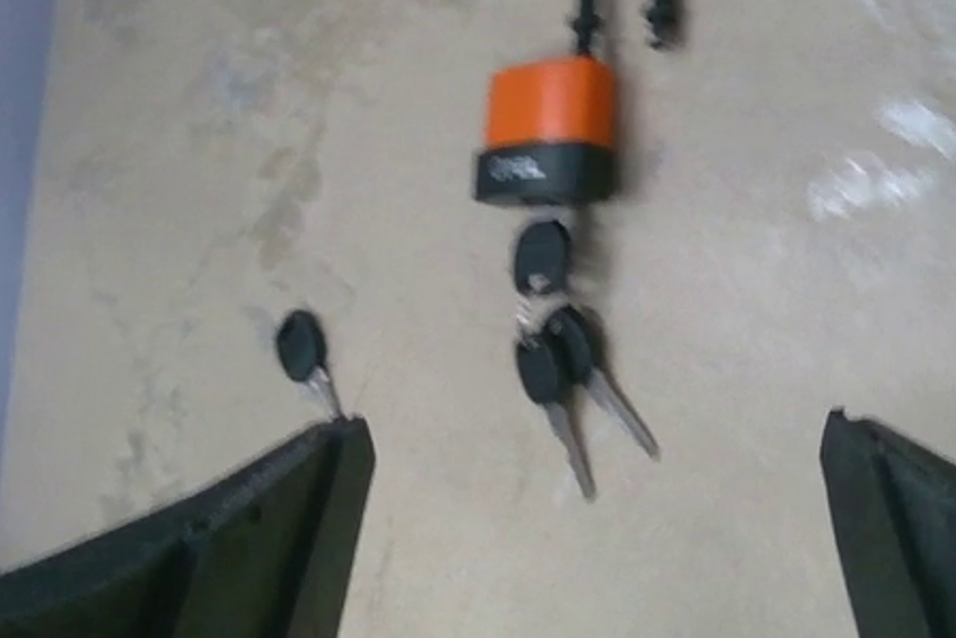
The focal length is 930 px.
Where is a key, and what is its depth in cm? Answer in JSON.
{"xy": [570, 327], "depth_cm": 27.9}
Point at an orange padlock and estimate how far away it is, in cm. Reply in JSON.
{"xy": [545, 165], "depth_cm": 26.8}
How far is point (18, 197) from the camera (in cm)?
59.2
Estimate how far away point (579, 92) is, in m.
0.268
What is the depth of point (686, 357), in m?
0.264
